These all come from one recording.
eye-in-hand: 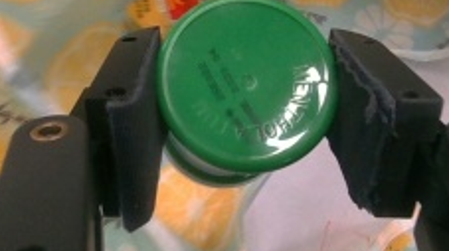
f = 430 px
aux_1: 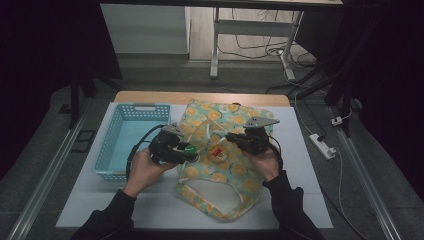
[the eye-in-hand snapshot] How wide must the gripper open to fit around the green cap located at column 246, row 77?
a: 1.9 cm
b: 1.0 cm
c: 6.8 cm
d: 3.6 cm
d
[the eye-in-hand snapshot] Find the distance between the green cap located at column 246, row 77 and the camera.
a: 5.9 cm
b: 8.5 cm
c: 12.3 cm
b
